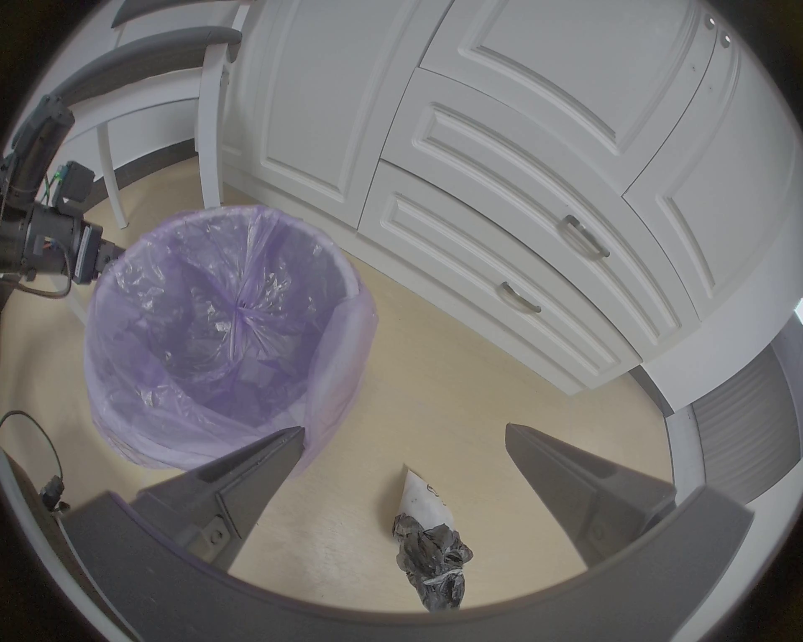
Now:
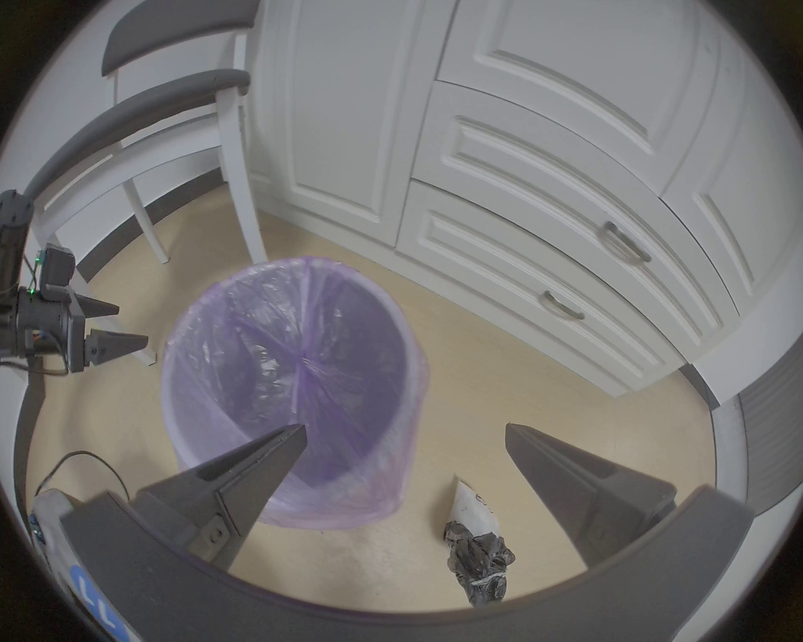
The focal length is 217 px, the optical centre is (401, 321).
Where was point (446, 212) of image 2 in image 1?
[410, 195]
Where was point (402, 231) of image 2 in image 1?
[366, 212]
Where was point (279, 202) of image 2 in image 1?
[247, 176]
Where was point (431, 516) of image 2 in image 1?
[379, 509]
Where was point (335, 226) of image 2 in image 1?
[299, 204]
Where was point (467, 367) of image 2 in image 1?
[421, 354]
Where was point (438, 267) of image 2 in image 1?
[398, 252]
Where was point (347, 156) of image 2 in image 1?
[321, 132]
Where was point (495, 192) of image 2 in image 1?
[460, 178]
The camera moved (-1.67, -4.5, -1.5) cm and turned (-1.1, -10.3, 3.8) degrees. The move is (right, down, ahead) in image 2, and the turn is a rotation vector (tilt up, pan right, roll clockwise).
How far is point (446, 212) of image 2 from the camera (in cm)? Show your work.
In image 1: (410, 195)
Lens distortion: too large to triangulate
Estimated depth ≈ 39.5 cm
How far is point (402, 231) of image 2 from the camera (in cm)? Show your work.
In image 1: (366, 212)
Lens distortion: too large to triangulate
Estimated depth ≈ 47.3 cm
